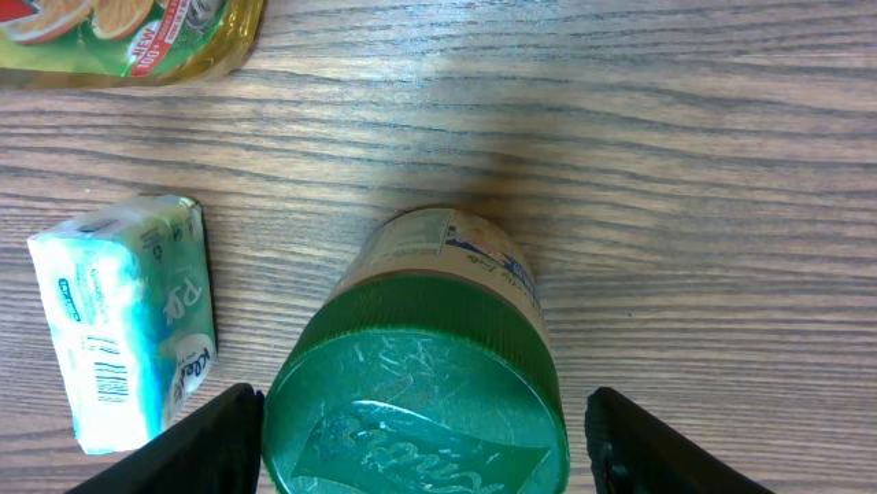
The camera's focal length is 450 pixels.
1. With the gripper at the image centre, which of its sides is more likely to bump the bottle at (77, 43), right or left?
left
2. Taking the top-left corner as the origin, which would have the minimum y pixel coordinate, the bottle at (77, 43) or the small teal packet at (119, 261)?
the bottle
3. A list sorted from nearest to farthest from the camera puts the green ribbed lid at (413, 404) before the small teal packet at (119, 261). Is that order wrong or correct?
correct
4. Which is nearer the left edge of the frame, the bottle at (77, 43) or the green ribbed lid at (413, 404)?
the bottle
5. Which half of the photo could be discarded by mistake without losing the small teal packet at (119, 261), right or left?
right
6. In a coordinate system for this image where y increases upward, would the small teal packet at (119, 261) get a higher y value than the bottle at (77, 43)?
no
